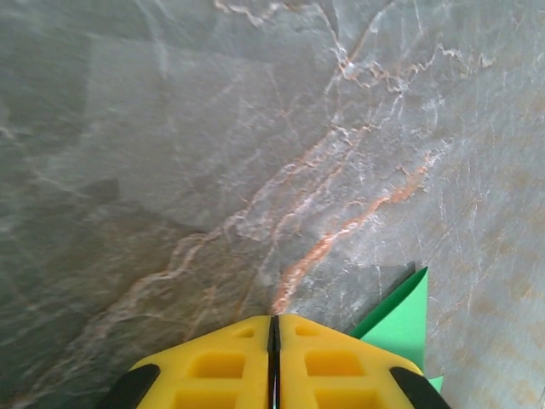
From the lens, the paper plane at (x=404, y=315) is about 5.4 inches away.
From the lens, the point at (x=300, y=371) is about 2.4 inches away.
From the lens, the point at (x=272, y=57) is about 2.8 inches away.
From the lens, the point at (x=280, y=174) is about 3.2 inches away.
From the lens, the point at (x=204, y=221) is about 2.9 inches away.
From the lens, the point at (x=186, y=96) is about 2.5 inches away.
